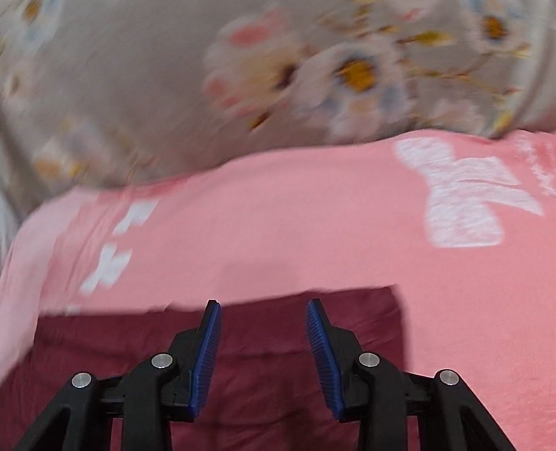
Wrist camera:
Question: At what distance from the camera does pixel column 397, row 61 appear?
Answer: Roughly 37.2 centimetres from the viewpoint.

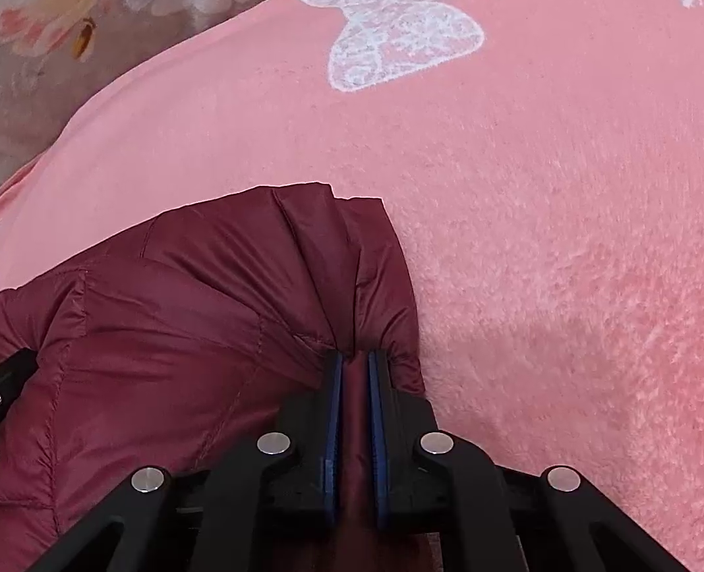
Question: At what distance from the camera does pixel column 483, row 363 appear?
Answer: Roughly 11.7 centimetres from the viewpoint.

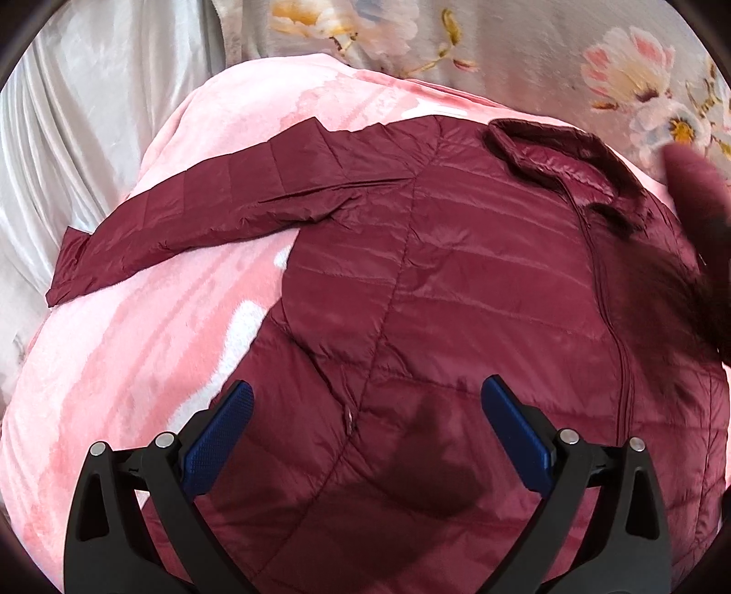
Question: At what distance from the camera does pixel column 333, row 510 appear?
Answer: Roughly 10.5 centimetres from the viewpoint.

